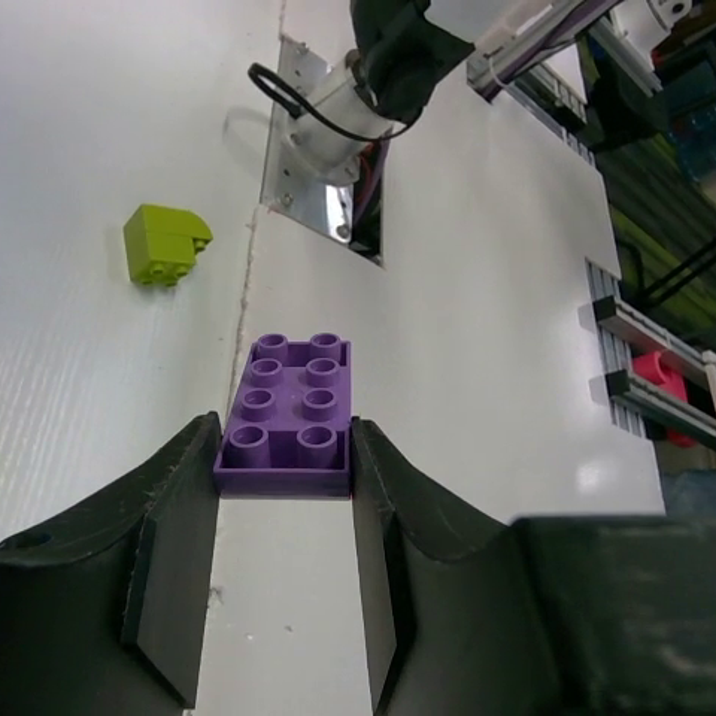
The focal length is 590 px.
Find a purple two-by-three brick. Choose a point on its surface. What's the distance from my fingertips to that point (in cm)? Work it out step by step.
Where the fingertips would meet: at (284, 431), depth ≈ 14.9 cm
Purple two-by-three brick: at (287, 424), depth ≈ 14.2 cm
Forward = object depth − fingertip depth = 14.2 − 14.9 = -0.7 cm
Right of the fingertips ≈ 0.1 cm
Down from the fingertips ≈ -0.3 cm
Straight-line distance = √(forward² + right² + down²) = √((-0.7)² + 0.1² + (-0.3)²) = 0.8 cm
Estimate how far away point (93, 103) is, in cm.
39.6
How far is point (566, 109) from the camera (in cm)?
94.7
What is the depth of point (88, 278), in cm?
35.4
